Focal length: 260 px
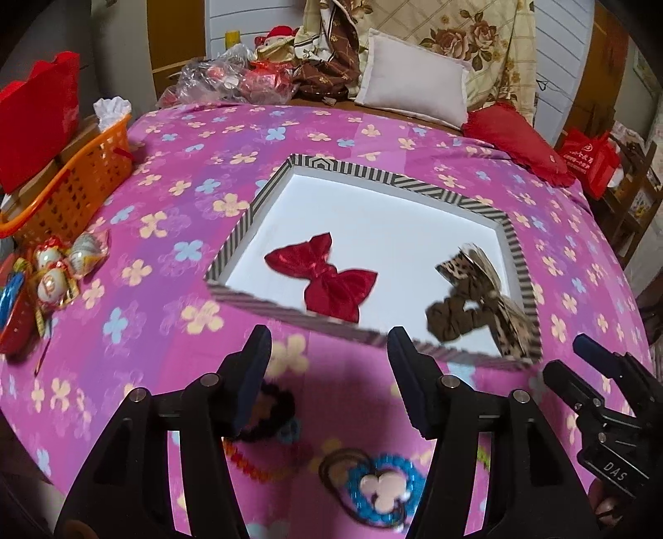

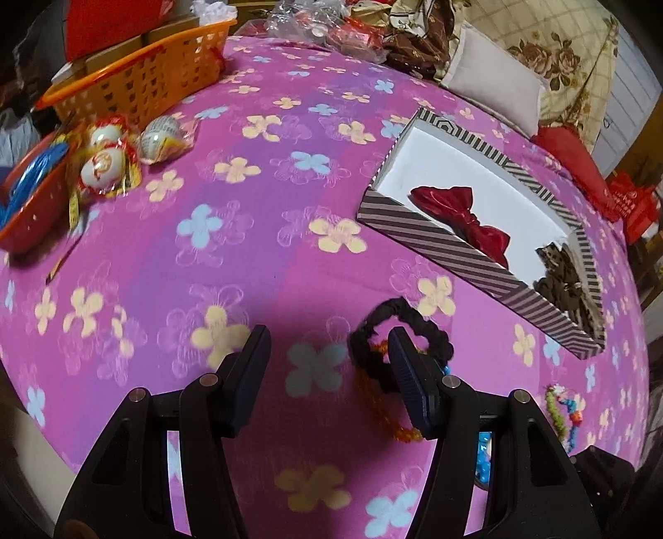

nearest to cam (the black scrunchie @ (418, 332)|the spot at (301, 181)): black scrunchie @ (418, 332)
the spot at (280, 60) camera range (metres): 0.390
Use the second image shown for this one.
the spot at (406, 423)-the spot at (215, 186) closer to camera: spot at (406, 423)
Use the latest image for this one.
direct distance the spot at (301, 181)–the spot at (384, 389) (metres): 0.181
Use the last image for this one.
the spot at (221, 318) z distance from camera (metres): 0.150
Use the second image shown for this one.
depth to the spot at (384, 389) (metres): 0.142
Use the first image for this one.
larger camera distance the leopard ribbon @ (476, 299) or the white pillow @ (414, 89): white pillow
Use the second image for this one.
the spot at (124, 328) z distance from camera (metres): 0.131
